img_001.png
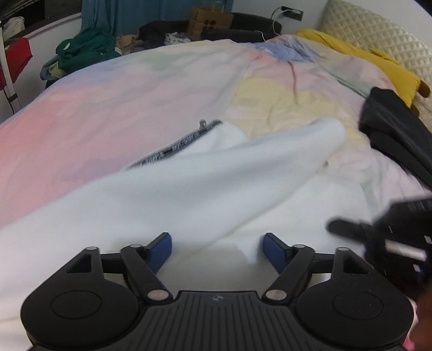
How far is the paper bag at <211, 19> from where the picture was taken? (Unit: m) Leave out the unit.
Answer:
1.206
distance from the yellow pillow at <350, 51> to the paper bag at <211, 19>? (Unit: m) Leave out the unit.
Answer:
1.111
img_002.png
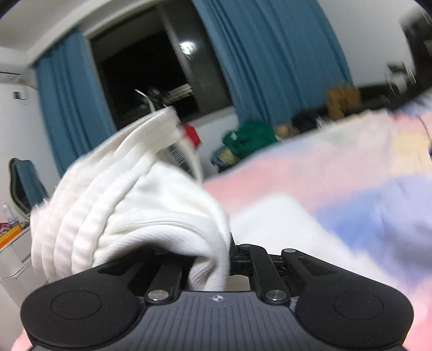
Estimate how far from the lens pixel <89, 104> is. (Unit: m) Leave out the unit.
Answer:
1.614
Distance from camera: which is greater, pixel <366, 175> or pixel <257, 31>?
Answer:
pixel <257, 31>
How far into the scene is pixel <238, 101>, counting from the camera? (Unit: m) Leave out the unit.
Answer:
1.648
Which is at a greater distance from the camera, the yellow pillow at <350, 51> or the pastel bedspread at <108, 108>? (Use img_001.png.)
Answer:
yellow pillow
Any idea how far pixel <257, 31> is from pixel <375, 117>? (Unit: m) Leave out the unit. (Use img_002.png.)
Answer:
1.472
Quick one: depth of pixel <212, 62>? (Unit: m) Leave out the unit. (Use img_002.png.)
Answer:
1.746
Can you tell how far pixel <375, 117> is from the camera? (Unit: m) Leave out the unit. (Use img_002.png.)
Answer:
0.652
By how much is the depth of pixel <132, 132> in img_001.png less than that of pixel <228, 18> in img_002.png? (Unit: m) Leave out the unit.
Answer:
1.165
